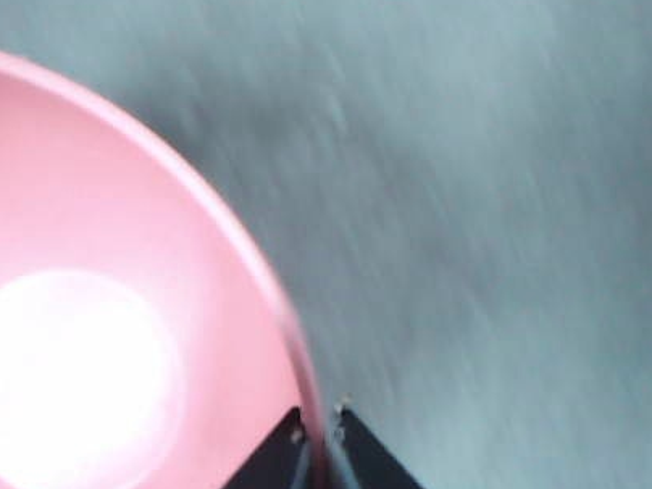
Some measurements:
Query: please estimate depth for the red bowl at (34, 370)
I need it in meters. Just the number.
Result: 0.182
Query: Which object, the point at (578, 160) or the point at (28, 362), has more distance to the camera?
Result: point at (578, 160)
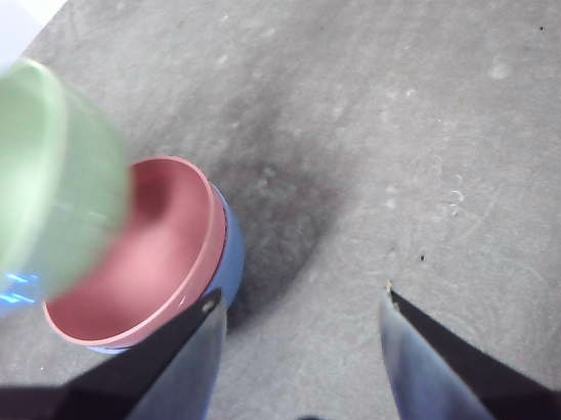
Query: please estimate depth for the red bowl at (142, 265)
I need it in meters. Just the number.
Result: 0.393
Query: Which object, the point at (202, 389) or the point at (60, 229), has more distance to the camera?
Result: point at (60, 229)
